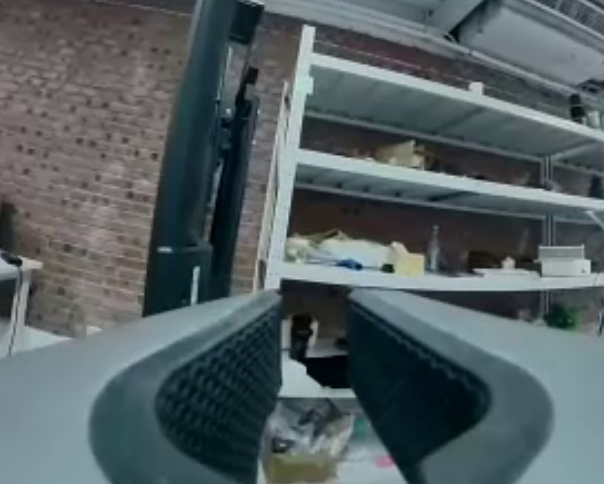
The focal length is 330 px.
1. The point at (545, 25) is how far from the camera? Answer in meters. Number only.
1.54
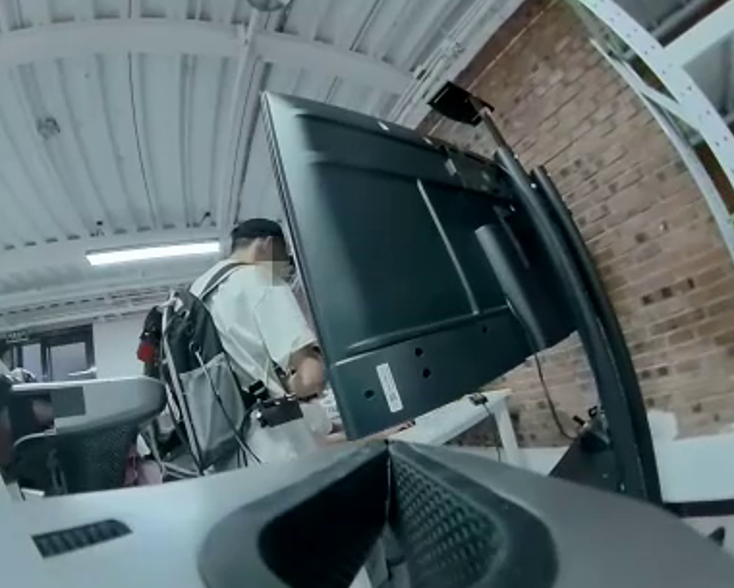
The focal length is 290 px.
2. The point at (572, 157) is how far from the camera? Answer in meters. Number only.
1.05
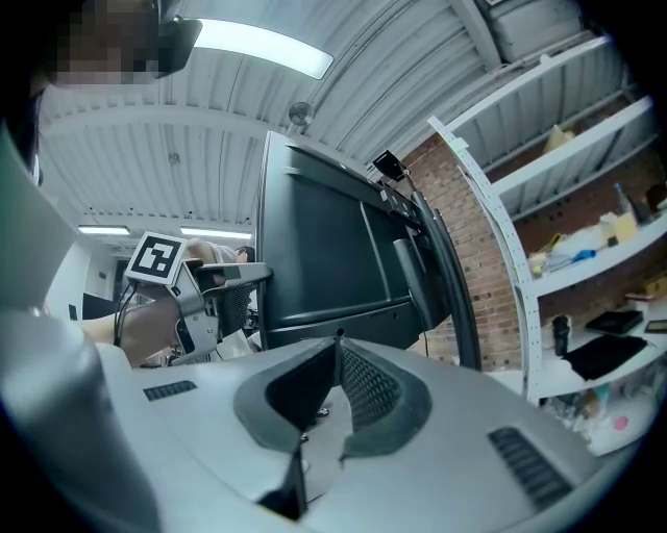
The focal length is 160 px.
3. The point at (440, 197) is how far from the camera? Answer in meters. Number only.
1.19
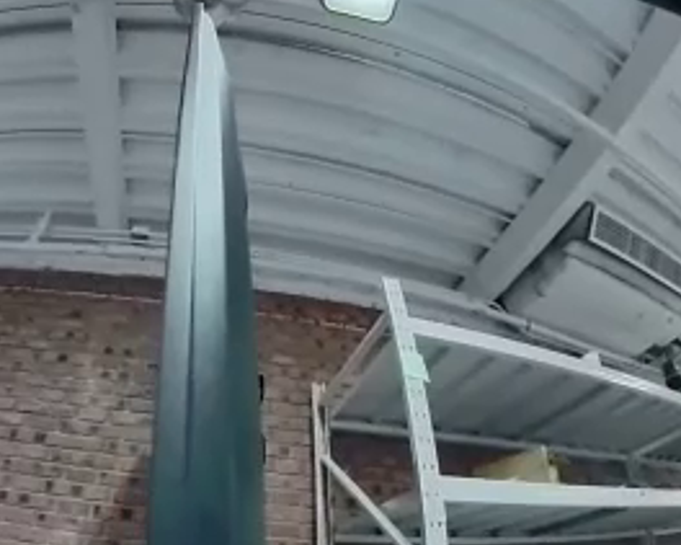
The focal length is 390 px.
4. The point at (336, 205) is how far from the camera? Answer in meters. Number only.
2.05
